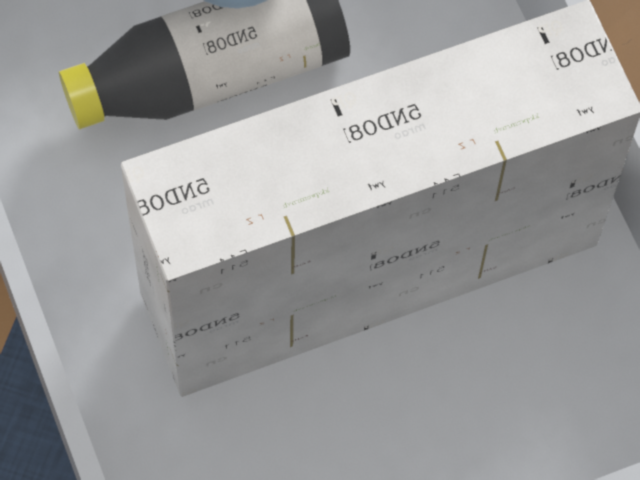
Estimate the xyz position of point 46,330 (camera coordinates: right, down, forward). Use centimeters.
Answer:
(-12.1, 4.0, 106.3)

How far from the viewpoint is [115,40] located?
1208 mm

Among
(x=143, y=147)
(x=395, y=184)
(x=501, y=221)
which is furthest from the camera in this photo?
(x=143, y=147)

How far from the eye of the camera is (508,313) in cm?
114.4

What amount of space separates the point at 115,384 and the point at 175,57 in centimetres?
15.9

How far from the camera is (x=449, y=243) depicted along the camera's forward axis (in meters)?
1.074

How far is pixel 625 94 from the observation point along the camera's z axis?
1.018 meters

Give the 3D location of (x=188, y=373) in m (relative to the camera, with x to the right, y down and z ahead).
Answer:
(-0.060, 0.061, 1.099)

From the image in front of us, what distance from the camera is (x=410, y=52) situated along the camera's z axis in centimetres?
120.4

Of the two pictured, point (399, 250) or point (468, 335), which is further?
point (468, 335)

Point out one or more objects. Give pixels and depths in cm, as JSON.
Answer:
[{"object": "box", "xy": [379, 196], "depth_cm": 99.9}]

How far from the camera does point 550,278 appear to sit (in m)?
1.151

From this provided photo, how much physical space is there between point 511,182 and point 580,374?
137 mm

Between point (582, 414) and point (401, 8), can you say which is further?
point (401, 8)

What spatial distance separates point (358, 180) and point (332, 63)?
0.211m

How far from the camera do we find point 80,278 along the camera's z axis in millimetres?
1153

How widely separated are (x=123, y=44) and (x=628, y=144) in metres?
0.261

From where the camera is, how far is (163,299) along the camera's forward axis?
102.9 centimetres
